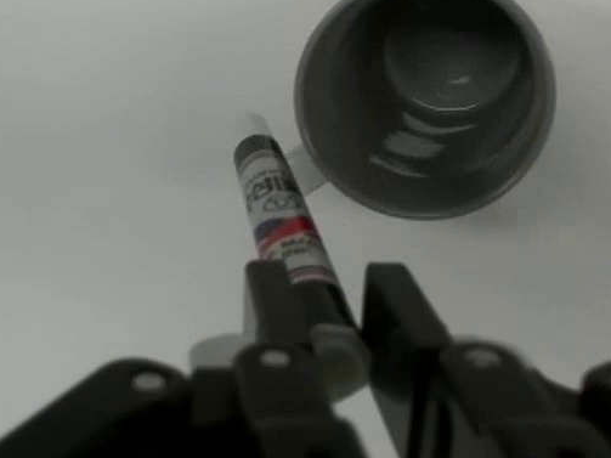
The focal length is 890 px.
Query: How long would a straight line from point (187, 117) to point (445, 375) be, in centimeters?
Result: 35 cm or so.
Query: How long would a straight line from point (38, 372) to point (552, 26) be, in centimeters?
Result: 35 cm or so.
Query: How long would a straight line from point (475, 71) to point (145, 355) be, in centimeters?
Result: 25 cm or so.
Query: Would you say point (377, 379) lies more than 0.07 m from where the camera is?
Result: yes
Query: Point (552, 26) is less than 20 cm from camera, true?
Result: no
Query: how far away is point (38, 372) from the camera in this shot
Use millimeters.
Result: That's 544 mm.
